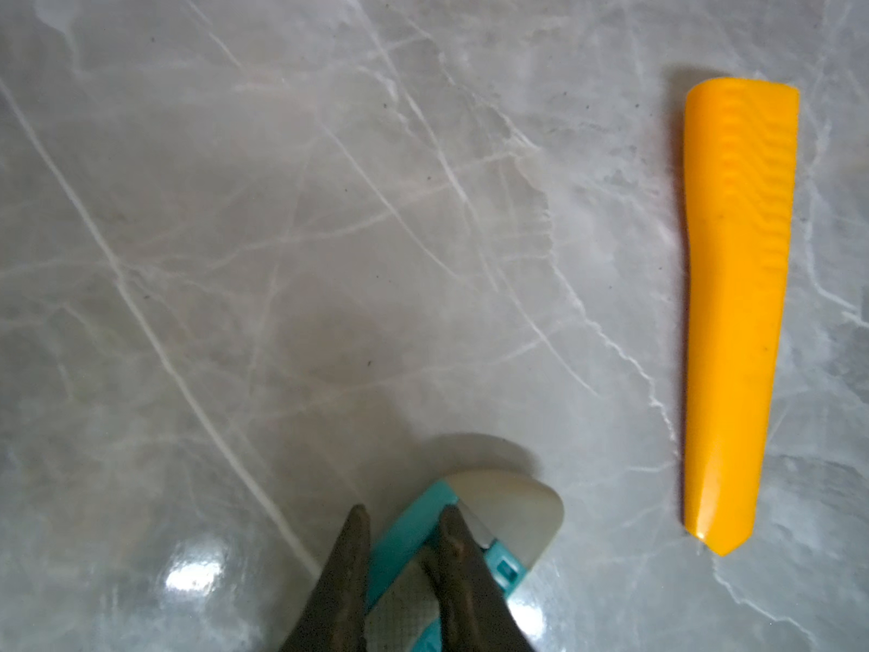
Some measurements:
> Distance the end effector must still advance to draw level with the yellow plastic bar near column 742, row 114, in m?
About 0.064 metres.
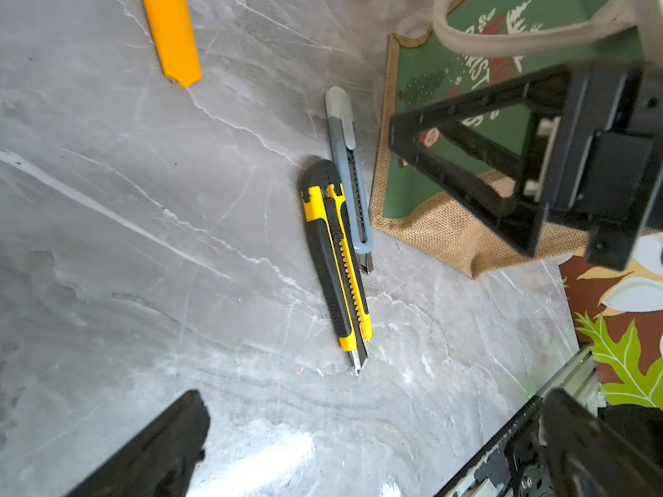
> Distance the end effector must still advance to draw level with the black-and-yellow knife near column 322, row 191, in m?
About 0.189 metres.
